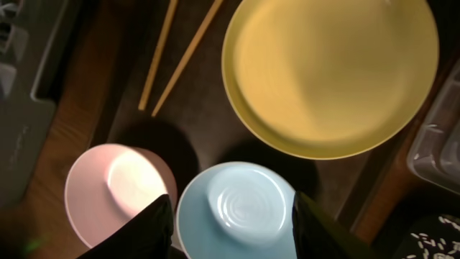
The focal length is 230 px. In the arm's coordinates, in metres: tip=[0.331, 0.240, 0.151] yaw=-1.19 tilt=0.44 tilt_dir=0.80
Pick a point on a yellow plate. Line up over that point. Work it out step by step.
Yellow plate: at (329, 60)
Spot straight below the gripper: (255, 157)
Offset right in the image ≈ 0.072 m
Offset up in the image ≈ 0.098 m
Image right, in the arm's axes = (cos(yaw), sin(yaw)) = (cos(-1.19), sin(-1.19)) = (0.372, -0.928)
Image up, in the arm's axes = (-sin(yaw), cos(yaw)) = (0.928, 0.372)
Move = offset right * image right + offset up * image up = 0.072 * (0.372, -0.928) + 0.098 * (0.928, 0.372) = (0.118, -0.030) m
Goal = tip + move = (0.331, 0.240) + (0.118, -0.030) = (0.449, 0.210) m
Length of the move = sqrt(0.118^2 + (-0.030)^2) = 0.122 m
Lined up before moving (within 0.02 m)? 0.122 >= 0.02, so no
